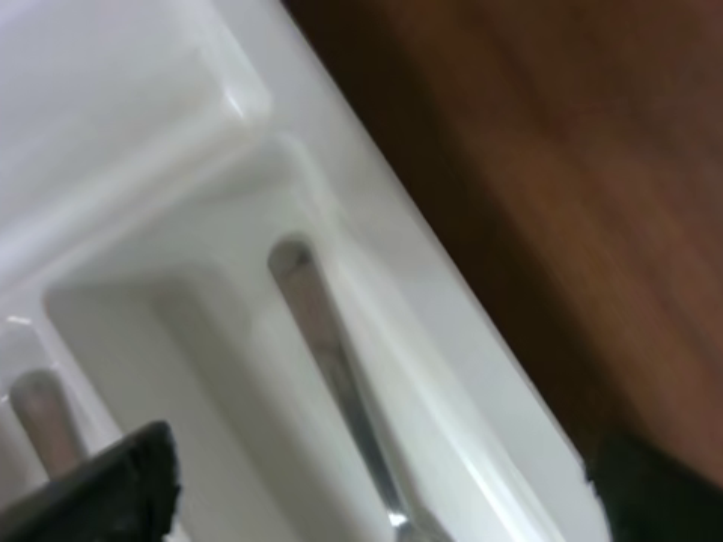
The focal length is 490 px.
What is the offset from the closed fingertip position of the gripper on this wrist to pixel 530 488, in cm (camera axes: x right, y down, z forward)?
(4.9, 3.3, 5.5)

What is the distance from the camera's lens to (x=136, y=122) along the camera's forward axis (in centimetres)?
21.8

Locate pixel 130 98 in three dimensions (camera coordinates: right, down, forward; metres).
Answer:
(-0.102, -0.076, 0.218)

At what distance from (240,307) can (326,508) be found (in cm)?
8.9

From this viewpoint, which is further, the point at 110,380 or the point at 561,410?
the point at 561,410

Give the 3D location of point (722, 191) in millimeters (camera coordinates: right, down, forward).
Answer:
(160, -35, 208)

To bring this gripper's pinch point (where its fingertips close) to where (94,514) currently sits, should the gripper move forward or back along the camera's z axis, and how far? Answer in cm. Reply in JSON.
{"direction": "back", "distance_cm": 2.5}

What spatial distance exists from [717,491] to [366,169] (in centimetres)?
12.3

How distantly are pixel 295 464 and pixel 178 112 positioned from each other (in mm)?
159

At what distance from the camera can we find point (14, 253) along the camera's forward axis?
215 mm

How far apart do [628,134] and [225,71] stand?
0.586ft

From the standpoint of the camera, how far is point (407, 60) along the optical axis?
0.21m

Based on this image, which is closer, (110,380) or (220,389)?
(110,380)

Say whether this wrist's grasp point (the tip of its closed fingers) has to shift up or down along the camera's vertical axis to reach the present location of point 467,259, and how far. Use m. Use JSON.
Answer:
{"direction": "up", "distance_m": 0.039}

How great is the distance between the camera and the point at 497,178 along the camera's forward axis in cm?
20.9

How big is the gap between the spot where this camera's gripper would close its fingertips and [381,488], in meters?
0.12

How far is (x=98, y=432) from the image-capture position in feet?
0.52

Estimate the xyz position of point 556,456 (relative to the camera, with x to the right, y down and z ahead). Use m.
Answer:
(0.061, 0.058, 0.149)

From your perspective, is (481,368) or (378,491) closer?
(481,368)

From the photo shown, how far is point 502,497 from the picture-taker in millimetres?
196

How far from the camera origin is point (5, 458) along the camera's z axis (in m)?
0.20

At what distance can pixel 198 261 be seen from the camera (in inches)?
7.96

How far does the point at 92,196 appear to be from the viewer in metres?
0.22

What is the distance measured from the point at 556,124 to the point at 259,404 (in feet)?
0.57

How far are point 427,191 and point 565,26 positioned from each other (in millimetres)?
99
